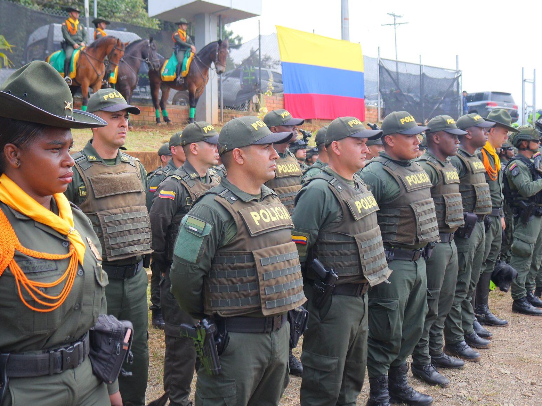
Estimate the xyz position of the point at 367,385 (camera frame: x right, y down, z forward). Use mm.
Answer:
(939, 1782, 4960)

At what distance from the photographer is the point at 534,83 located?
1980cm

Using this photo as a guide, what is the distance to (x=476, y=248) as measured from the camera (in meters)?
5.84

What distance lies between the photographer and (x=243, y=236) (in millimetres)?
2859

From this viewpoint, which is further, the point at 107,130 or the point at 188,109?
the point at 188,109

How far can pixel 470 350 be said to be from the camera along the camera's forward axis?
561 cm

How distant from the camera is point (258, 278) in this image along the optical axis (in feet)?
9.33

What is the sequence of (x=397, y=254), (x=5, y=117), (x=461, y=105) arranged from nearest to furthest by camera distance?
(x=5, y=117), (x=397, y=254), (x=461, y=105)

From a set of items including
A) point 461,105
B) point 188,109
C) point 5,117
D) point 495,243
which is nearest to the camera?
point 5,117

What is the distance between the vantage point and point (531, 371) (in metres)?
5.33

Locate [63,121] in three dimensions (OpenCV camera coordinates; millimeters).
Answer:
(-807, -319, 1919)

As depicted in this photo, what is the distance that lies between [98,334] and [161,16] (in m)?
16.7

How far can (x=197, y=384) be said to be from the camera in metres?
2.94

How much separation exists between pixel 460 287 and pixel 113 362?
447cm

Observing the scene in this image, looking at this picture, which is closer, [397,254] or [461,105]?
[397,254]

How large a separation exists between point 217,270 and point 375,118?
16413mm

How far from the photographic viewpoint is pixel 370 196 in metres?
3.85

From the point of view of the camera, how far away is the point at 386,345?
423 centimetres

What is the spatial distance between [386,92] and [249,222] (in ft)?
54.5

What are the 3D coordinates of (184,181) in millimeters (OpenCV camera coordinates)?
(-810, -201, 4643)

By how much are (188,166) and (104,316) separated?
269 centimetres

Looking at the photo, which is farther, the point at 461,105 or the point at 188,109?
the point at 461,105

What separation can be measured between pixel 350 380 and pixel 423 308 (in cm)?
108
